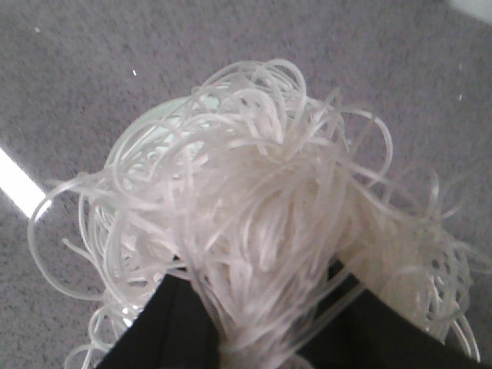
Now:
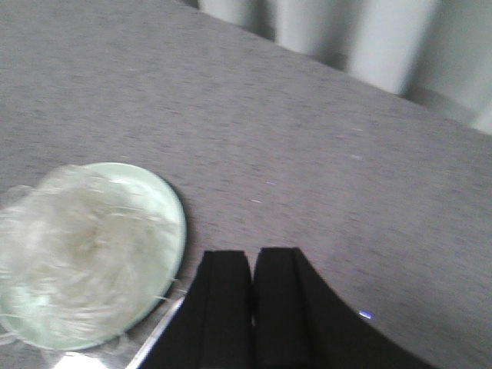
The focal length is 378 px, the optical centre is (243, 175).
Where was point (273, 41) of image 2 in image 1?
out of view
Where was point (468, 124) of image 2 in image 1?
out of view
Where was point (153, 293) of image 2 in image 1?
hidden
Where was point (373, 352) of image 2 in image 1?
on the gripper
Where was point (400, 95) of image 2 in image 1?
out of view
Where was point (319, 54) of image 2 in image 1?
out of view
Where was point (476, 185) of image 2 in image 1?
out of view
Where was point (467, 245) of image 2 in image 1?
out of view
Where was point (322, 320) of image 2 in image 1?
on the gripper
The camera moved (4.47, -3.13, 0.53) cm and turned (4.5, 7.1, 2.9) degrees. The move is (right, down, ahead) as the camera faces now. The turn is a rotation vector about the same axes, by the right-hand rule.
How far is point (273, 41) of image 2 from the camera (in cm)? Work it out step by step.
Match in image 1: out of view, so can't triangulate
Depth ≈ 50.3 cm
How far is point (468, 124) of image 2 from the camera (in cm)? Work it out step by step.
Match in image 1: out of view, so can't triangulate
Depth ≈ 41.8 cm
